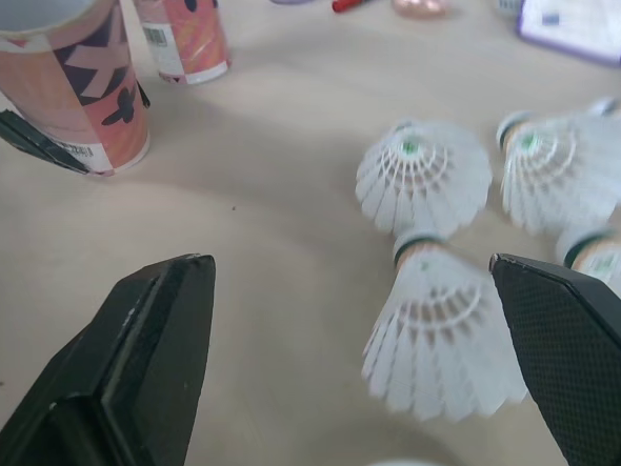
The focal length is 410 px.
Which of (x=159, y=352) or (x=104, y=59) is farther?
(x=104, y=59)

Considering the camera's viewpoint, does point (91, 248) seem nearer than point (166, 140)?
Yes

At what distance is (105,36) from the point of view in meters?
0.199

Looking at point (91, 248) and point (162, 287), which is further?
point (91, 248)

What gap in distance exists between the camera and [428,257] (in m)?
0.175

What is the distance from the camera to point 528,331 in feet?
0.278

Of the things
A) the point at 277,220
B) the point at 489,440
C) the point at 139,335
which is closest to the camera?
the point at 139,335

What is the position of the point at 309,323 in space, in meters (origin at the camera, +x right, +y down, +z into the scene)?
(0.000, 0.039, 0.176)

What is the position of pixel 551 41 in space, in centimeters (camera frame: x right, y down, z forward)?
(20.0, -15.9, 33.6)

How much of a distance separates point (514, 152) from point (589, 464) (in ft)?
0.636

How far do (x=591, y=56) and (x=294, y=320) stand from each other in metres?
0.320

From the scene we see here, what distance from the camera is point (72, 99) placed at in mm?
209

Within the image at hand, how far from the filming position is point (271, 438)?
0.477ft

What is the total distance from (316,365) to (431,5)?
14.98 inches

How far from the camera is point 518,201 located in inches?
8.41

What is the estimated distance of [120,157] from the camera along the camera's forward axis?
0.263 meters

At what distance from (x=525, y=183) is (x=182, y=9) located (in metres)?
0.275

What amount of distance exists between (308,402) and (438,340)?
0.055m

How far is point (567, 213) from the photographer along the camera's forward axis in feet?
0.641

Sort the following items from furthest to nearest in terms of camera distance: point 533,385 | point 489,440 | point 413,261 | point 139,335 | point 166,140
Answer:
point 166,140, point 413,261, point 489,440, point 533,385, point 139,335

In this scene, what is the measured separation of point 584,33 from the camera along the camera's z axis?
315 mm

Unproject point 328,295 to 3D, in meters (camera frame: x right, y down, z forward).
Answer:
(0.008, 0.028, 0.187)

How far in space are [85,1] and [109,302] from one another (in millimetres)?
180
